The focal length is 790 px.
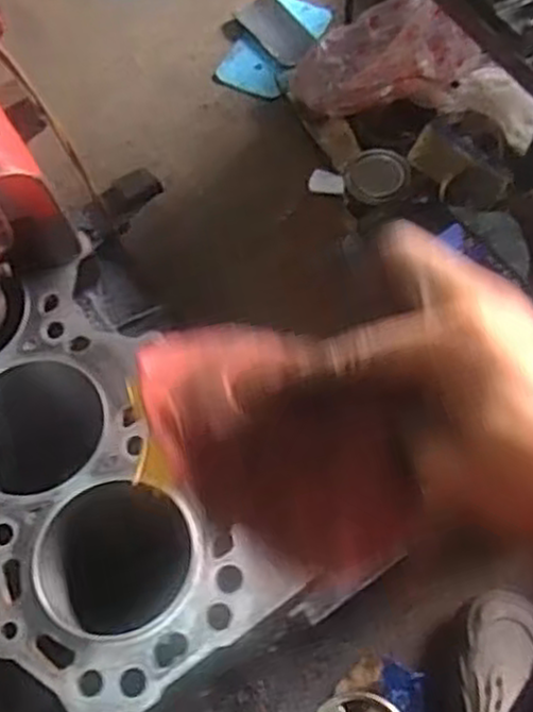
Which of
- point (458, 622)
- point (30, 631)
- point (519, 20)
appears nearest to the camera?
point (30, 631)

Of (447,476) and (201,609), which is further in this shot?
(201,609)

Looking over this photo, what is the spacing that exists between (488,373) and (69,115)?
2.981 feet

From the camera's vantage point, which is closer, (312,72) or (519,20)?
(519,20)

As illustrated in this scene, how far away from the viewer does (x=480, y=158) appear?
776 millimetres

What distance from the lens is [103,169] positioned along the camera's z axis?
1.01m

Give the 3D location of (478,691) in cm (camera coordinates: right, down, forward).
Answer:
(18.2, 28.9, 66.9)

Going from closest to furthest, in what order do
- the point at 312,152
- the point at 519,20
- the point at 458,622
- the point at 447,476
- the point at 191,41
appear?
the point at 447,476 → the point at 519,20 → the point at 458,622 → the point at 312,152 → the point at 191,41

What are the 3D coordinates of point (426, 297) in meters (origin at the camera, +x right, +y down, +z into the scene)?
(0.061, -0.022, 0.296)

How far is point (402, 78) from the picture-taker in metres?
0.91

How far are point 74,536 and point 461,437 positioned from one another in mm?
557

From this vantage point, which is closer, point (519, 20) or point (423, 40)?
point (519, 20)

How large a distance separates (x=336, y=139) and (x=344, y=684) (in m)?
0.65

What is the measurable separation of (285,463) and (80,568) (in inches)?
19.35

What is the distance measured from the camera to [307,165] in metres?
1.00

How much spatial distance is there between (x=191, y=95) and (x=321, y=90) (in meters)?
0.20

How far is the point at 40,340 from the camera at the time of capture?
55.1 centimetres

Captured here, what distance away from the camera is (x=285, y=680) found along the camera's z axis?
2.426 ft

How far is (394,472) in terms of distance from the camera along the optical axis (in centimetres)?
29.5

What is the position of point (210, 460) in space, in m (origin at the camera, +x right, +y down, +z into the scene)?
(-0.023, 0.044, 0.334)

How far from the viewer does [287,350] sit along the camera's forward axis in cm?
36.7

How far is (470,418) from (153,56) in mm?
970

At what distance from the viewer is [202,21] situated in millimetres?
1140
